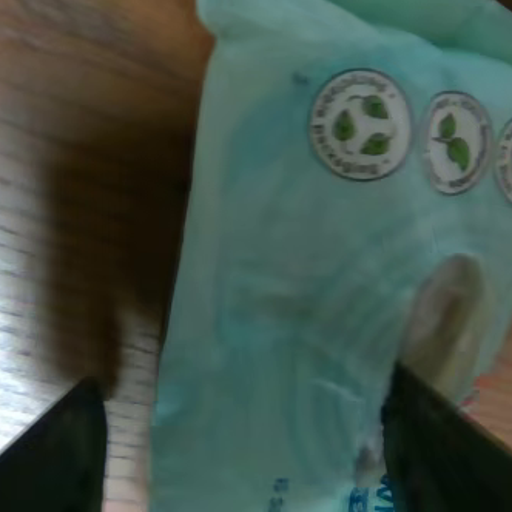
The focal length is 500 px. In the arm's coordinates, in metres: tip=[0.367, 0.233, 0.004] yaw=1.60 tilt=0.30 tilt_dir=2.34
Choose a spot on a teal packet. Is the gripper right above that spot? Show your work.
Teal packet: pixel (403, 117)
Spot straight below the gripper: (226, 414)
Offset right in the image ≈ 0.029 m
Offset up in the image ≈ 0.055 m
Image right, in the arm's axes = (cos(yaw), sin(yaw)) = (cos(1.60), sin(1.60)) = (-0.029, 1.000)
Image up, in the arm's axes = (-sin(yaw), cos(yaw)) = (-1.000, -0.029)
Move = offset right · image right + offset up · image up = 0.029 · (-0.029, 1.000) + 0.055 · (-1.000, -0.029) = (-0.056, 0.027) m
Goal = tip + move = (0.367, 0.233) + (-0.056, 0.027) = (0.311, 0.260) m
Distance to move = √((-0.056)² + 0.027²) = 0.062 m
Lined up (within 0.02 m)? 0.062 ≥ 0.02, so no
